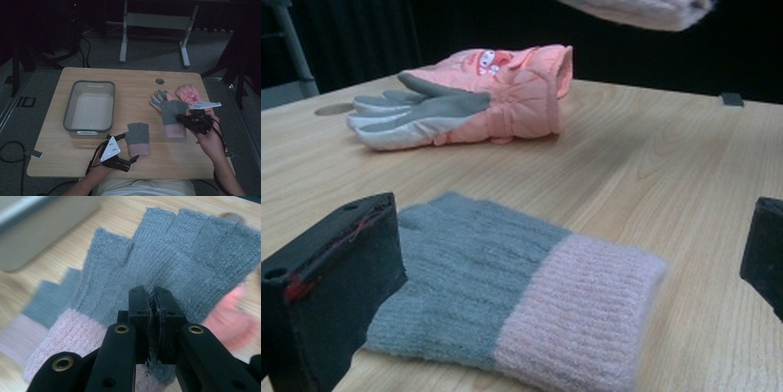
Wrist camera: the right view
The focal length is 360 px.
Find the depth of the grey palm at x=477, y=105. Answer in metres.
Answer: 0.323 m
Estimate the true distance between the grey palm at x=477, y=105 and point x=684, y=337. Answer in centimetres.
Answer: 25.1 cm
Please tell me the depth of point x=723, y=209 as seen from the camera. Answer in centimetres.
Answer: 22.6 cm
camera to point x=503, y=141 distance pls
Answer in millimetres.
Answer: 332 mm
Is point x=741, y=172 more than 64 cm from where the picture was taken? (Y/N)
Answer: N
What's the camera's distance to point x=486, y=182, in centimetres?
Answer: 27.4 cm
